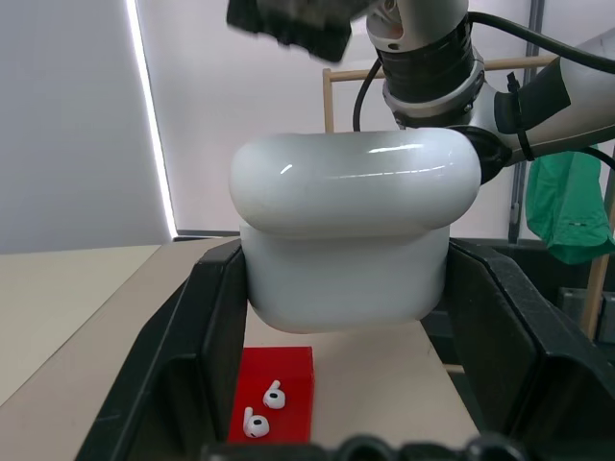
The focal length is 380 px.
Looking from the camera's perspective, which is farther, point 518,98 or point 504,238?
point 504,238

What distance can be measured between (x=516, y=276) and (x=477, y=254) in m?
0.010

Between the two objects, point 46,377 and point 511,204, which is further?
point 511,204

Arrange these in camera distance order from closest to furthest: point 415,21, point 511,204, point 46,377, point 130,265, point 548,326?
point 548,326, point 415,21, point 46,377, point 130,265, point 511,204

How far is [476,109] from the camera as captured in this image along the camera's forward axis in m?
0.272

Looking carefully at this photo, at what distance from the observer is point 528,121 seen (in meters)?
0.279

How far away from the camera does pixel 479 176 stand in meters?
0.078

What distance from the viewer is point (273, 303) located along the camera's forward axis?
9.1 centimetres

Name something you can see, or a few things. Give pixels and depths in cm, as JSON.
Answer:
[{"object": "white case", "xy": [350, 230], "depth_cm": 7.8}]

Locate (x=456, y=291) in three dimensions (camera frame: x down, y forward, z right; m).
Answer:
(0.014, 0.089, 0.035)

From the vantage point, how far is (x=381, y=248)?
0.086 metres

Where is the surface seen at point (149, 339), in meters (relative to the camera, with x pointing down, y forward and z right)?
(0.018, 0.063, -0.027)

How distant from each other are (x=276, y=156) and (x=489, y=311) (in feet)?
0.168

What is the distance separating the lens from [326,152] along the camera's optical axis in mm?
76

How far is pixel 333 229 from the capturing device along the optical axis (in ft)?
0.253

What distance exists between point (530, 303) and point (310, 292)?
4.5cm

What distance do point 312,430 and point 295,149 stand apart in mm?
261

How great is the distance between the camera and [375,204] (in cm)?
7.3
